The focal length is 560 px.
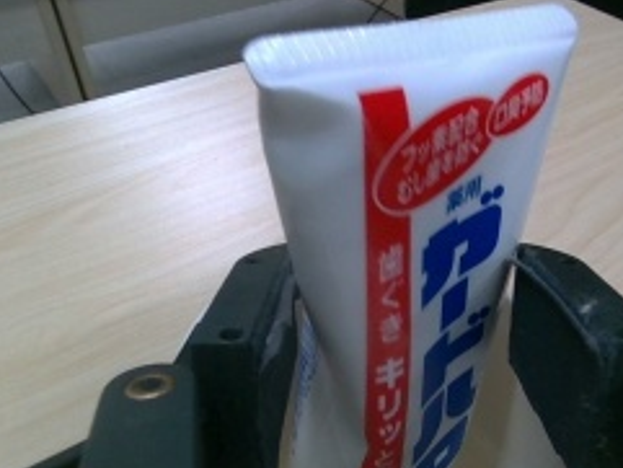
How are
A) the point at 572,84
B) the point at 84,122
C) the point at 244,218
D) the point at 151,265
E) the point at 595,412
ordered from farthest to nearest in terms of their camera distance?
the point at 572,84 > the point at 84,122 > the point at 244,218 > the point at 151,265 > the point at 595,412

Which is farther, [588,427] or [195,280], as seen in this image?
[195,280]

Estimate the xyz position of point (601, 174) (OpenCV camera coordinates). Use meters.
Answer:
(0.163, -0.034, 0.305)

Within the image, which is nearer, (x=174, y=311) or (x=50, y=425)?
(x=50, y=425)

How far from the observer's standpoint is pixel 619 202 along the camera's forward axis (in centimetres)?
28.6

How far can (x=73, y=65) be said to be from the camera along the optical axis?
1.37 meters

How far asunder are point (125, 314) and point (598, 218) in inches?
9.12

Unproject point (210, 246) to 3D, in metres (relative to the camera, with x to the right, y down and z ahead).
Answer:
(-0.046, 0.006, 0.266)

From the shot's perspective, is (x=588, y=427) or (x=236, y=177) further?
(x=236, y=177)

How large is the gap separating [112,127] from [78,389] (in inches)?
6.98

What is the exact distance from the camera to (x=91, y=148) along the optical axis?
1.061 ft

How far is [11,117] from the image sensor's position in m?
1.33

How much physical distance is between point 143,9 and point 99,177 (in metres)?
1.21

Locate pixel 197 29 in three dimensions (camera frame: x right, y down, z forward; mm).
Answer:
(-347, -629, 1782)

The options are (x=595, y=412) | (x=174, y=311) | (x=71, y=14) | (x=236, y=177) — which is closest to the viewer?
(x=595, y=412)

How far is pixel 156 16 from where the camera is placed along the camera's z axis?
55.15 inches

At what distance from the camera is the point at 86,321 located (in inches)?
9.24

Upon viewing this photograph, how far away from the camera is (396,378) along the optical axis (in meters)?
0.08

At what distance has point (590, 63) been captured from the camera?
15.89 inches

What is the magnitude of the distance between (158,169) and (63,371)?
12.7 centimetres

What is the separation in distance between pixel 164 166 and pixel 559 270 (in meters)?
0.26

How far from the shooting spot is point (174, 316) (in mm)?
236

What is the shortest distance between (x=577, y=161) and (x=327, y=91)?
0.962 ft
